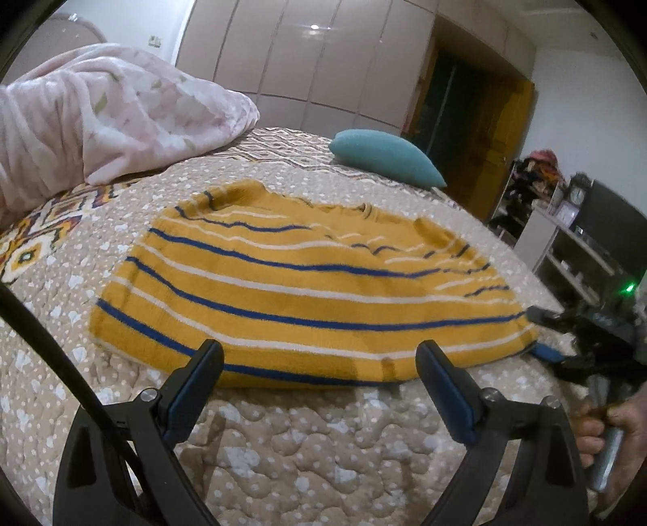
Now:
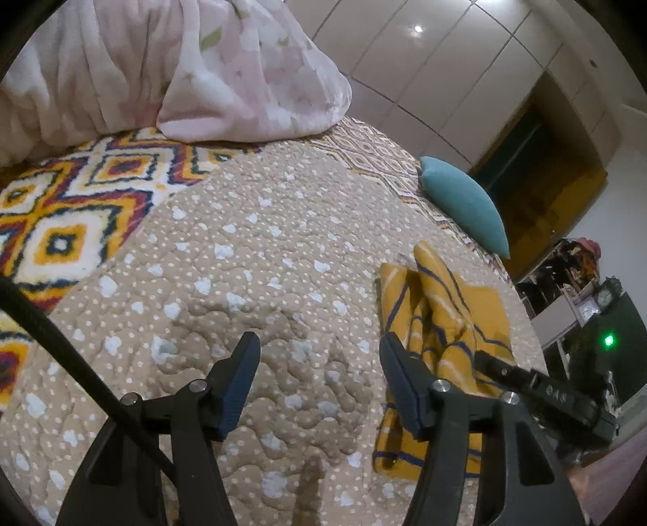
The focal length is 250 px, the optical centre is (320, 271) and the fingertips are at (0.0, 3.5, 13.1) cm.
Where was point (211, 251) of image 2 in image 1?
[113, 229]
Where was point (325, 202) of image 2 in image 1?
[212, 185]
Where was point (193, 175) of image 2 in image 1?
[110, 199]
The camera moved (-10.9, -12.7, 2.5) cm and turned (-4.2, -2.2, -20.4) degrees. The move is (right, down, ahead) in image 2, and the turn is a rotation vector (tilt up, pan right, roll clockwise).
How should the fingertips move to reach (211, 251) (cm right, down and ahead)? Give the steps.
In image 1: (113, 229)
Lens distortion: too large to triangulate
Depth ≈ 18.7 cm
Right of the camera ≈ -8.7 cm
Down from the camera ≈ -1.6 cm
Offset = (right, down, depth) - fingertips = (-8.7, -1.6, 18.7) - (0.0, 3.5, 13.1) = (-8.7, -5.1, 5.6) cm
Between the fingers? no
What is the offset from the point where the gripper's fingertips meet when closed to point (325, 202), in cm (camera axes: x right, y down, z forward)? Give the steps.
In image 1: (212, 185)
Lens distortion: too large to triangulate
Depth ≈ 34.5 cm
Right of the camera ≈ 0.8 cm
Down from the camera ≈ -9.8 cm
Offset = (right, down, depth) - fingertips = (0.8, -9.8, 34.5) - (0.0, 3.5, 13.1) = (0.8, -13.3, 21.4) cm
Between the fingers? no
